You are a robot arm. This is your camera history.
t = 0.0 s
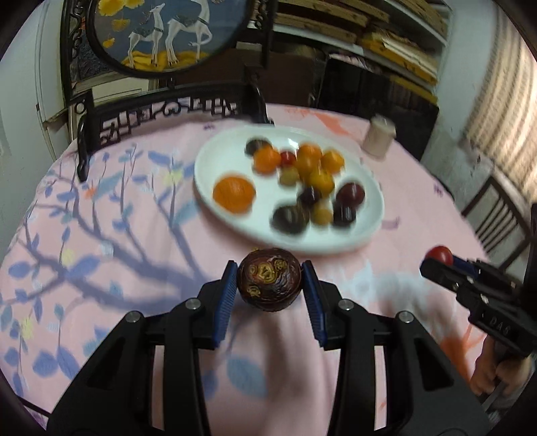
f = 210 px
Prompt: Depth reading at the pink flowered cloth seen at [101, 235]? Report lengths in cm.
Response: 18.0

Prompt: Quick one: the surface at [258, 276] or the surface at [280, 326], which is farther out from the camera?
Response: surface at [280, 326]

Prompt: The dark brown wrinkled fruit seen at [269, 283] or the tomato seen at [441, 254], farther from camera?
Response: tomato

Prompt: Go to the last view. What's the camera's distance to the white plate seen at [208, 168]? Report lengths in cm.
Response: 25.0

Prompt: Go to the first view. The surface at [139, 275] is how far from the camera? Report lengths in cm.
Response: 16.1

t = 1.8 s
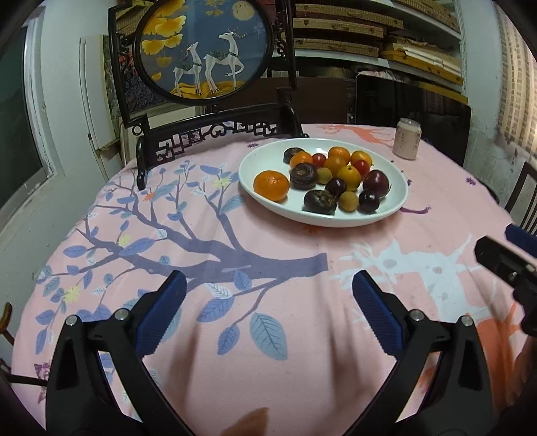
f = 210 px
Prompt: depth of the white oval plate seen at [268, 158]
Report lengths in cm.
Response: 35.7

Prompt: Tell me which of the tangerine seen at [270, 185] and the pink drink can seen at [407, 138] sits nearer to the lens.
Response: tangerine

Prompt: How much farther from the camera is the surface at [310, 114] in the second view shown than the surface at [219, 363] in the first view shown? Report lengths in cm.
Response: 94.8

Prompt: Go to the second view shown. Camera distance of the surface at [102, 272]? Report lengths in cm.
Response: 19.0

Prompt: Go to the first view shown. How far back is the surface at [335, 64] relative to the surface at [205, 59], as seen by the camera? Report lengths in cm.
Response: 54.6

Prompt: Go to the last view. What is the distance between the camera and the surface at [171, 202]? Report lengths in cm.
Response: 30.1

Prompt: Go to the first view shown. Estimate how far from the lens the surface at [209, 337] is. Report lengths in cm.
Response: 6.4

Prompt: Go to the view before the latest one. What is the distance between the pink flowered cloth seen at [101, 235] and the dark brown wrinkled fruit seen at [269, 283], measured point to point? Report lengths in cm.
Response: 20.8

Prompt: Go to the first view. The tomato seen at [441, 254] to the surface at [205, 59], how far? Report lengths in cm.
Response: 44.9

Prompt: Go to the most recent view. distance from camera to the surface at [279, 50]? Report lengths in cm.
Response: 38.3

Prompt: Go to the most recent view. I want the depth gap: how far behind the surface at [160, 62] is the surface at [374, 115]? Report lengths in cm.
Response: 70.4

